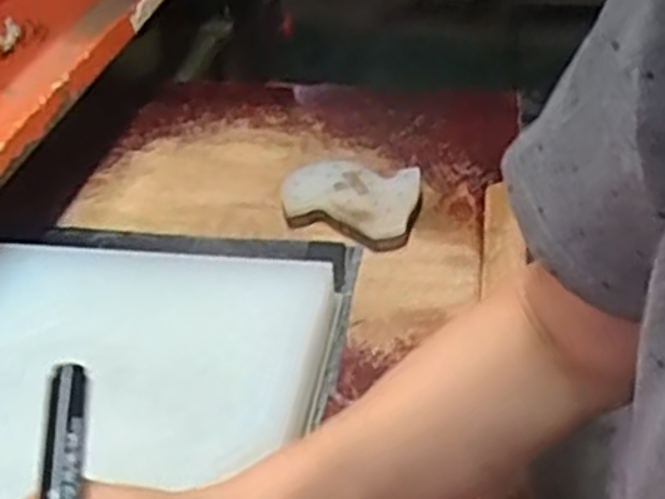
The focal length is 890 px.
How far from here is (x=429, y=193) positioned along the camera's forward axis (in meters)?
0.78

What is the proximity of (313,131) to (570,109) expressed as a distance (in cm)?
55.4

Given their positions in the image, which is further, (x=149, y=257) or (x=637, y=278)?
(x=149, y=257)

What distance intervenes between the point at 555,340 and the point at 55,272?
0.36m

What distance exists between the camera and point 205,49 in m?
1.10

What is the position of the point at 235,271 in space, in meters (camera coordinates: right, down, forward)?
(-0.070, 0.015, 0.640)

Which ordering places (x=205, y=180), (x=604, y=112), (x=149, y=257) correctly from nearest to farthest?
(x=604, y=112)
(x=149, y=257)
(x=205, y=180)

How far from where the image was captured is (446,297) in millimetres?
668

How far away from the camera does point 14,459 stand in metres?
0.50

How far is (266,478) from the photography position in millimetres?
361

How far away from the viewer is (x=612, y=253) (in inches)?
13.44

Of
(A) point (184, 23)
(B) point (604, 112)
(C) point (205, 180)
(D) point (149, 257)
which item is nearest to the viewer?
(B) point (604, 112)

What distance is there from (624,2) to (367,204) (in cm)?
42.9

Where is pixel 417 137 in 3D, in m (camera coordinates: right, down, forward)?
(0.083, -0.109, 0.864)

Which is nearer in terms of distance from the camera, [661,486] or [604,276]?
[661,486]

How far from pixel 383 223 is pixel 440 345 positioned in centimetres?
29.9

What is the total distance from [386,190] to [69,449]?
18.24 inches

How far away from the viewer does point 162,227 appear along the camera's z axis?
2.444 ft

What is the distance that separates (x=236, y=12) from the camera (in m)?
1.15

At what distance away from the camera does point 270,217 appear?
0.76 metres

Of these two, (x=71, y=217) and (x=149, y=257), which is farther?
(x=71, y=217)

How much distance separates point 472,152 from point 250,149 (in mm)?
212

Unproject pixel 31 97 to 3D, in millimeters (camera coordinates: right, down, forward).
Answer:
(-233, -118, 698)
